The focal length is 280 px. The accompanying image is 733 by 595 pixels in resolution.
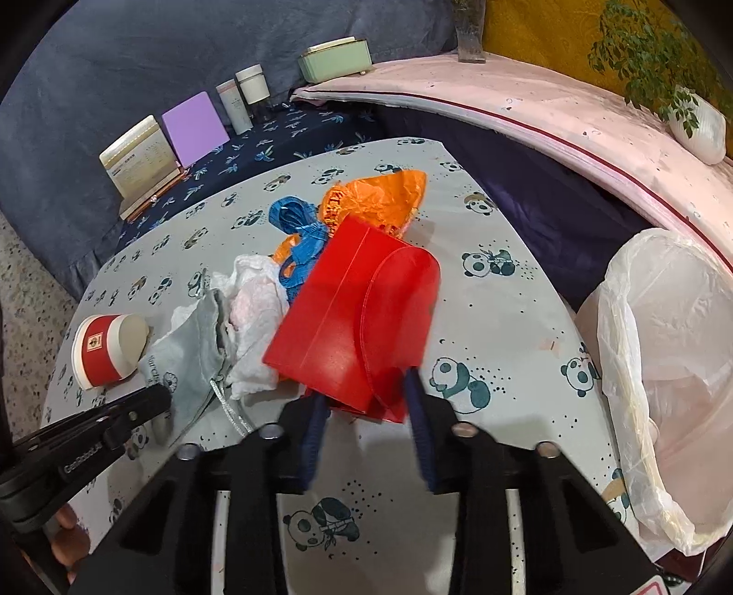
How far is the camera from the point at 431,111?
1.110 feet

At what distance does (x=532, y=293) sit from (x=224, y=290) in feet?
0.656

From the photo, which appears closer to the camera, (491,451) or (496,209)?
(491,451)

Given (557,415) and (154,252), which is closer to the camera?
(557,415)

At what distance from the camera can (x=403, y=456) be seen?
11.5 cm

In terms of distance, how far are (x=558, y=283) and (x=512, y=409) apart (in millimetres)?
526

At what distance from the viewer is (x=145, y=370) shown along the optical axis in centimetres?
15.2

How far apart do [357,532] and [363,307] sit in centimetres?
10.2

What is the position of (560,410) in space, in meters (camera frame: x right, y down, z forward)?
(0.091, 0.049, 0.107)

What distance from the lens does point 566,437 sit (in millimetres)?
98

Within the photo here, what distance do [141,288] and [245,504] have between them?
0.328m

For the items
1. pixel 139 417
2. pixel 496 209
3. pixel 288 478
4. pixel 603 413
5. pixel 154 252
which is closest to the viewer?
pixel 288 478

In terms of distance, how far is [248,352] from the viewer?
13.6 centimetres

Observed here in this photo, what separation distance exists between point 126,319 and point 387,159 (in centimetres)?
30.4

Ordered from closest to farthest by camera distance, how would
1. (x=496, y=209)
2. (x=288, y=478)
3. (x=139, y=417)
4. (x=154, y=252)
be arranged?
1. (x=288, y=478)
2. (x=139, y=417)
3. (x=496, y=209)
4. (x=154, y=252)

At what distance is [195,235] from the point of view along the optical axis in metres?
0.285

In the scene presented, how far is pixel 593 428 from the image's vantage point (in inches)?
3.74

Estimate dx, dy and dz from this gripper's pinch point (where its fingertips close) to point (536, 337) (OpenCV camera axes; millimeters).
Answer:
(89, -21, 3)

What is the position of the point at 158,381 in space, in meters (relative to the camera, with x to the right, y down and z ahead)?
(-0.142, 0.050, 0.149)

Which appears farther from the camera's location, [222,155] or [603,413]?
[222,155]

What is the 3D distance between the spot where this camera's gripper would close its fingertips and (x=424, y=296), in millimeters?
51

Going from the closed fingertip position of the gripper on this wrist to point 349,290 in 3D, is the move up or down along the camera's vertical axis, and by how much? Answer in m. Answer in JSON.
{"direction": "up", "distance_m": 0.044}

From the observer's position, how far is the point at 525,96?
0.309 meters

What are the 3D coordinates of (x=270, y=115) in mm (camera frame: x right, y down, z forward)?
(-319, -625, 725)

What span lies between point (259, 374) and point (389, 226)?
10.7cm

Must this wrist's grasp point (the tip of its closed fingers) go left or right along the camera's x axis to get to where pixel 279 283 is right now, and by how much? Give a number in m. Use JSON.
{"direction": "left", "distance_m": 0.052}

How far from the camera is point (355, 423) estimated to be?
5.06 inches
